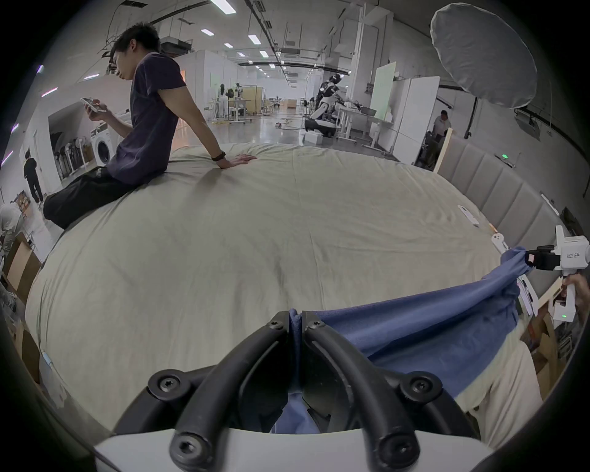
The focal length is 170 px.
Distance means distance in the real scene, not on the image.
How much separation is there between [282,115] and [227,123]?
6.584ft

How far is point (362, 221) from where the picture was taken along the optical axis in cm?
40.8

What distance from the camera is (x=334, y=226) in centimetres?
38.1

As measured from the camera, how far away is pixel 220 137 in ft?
10.183

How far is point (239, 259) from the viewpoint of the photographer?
0.942 feet

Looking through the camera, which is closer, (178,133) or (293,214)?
(293,214)

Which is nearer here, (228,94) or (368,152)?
(368,152)

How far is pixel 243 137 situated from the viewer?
3.030m

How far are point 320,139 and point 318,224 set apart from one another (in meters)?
3.031

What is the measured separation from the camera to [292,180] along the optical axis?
0.535 metres

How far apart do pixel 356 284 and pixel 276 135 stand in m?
3.742

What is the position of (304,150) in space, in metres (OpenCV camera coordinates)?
(0.044, -0.433, 0.812)

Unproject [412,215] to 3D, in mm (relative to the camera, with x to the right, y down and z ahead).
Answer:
(367, -66, 469)

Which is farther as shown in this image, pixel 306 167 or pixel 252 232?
pixel 306 167

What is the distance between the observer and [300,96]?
4.895 metres

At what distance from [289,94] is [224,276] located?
6.883 metres

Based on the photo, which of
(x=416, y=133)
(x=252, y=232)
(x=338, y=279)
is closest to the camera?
(x=338, y=279)

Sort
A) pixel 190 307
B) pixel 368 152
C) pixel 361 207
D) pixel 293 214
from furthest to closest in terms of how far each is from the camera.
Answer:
pixel 368 152
pixel 361 207
pixel 293 214
pixel 190 307

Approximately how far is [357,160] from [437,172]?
0.776 metres

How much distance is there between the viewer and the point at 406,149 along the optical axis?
2483 millimetres

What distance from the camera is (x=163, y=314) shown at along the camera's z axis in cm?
19.2

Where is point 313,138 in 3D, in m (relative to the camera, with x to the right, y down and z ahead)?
(0.332, -1.787, 2.838)

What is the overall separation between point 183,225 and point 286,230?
22.9 cm
